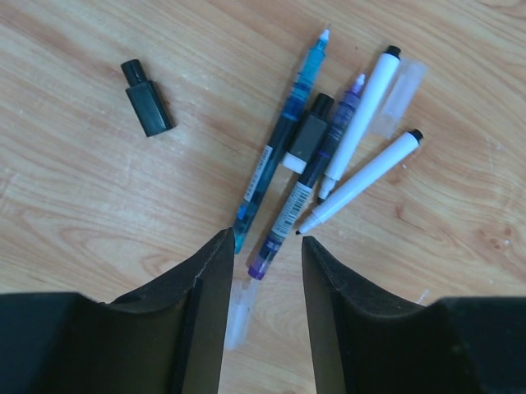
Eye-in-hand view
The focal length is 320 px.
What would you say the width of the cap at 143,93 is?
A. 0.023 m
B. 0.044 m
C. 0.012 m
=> C. 0.012 m
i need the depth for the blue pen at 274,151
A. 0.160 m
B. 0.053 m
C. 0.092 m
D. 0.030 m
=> A. 0.160 m
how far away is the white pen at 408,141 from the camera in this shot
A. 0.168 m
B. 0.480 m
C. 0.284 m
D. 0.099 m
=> A. 0.168 m
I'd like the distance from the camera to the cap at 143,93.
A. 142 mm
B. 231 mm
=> A. 142 mm
